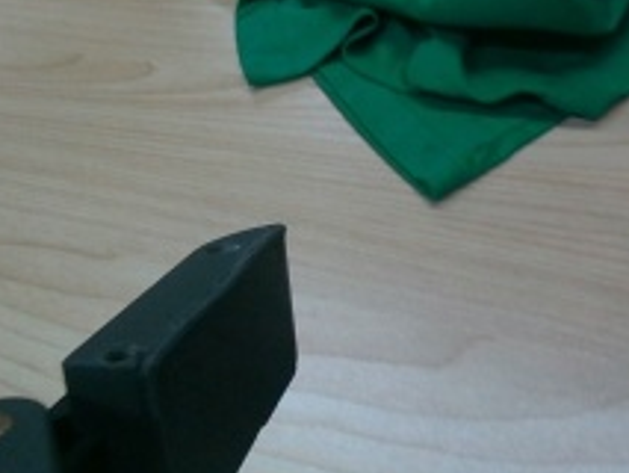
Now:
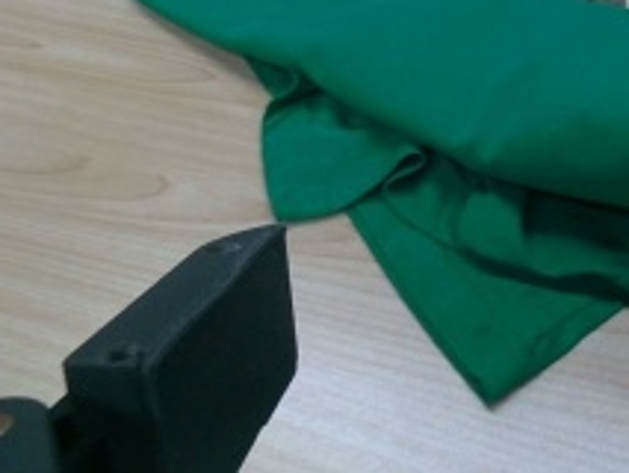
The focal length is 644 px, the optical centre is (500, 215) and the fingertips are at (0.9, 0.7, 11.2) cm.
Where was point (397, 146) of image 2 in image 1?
[352, 13]
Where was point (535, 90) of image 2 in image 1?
out of view
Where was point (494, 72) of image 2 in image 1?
out of view
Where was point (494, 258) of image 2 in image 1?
[438, 91]
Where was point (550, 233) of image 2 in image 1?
[488, 69]
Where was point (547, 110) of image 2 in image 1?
out of view
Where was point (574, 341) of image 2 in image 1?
[510, 152]
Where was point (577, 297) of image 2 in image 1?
[513, 118]
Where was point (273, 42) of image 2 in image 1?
out of view
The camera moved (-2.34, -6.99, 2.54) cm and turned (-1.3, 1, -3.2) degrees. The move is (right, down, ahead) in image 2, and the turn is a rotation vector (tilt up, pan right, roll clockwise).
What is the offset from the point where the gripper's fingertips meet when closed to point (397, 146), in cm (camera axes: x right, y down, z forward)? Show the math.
Same point in image 1: (352, 13)
Lens distortion: small
Corrected for the turn = (352, 13) rotated by (1.3, -1, 3.2) degrees = (351, -12)
Shift in y = -12 - 146 = -158 px
Pixels from centre = -12 - 215 = -227 px
Depth = (focal length · move down - pixels from centre · move ahead) / shift = (644 · (-6.99) - (-227) · 2.54) / (-158) = (-4501.56 - (-576.58)) / (-158) = -3924.98 / (-158) = 24.8 cm
Right of the camera = (x - centre x) · depth / focal length = (397 - 500) · 24.8 / 644 = -4.0 cm
Down from the camera = (y - centre y) · depth / focal length = (146 - 215) · 24.8 / 644 = -2.7 cm
Offset = (right, down, depth) - fingertips = (-4.0, -2.7, 24.8) - (0.9, 0.7, 11.2) = (-4.9, -3.4, 13.6) cm
Between the fingers? no
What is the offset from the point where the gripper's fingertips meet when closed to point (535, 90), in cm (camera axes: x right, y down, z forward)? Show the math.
Same point in image 1: out of view, so can't triangulate
Depth ≈ 21.3 cm
Right of the camera = (x - centre x) · depth / focal length = (535 - 500) · 21.3 / 644 = 1.2 cm
Down from the camera = (y - centre y) · depth / focal length = (90 - 215) · 21.3 / 644 = -4.1 cm
Offset = (right, down, depth) - fingertips = (1.2, -4.1, 21.3) - (0.9, 0.7, 11.2) = (0.3, -4.8, 10.1) cm
Between the fingers? no
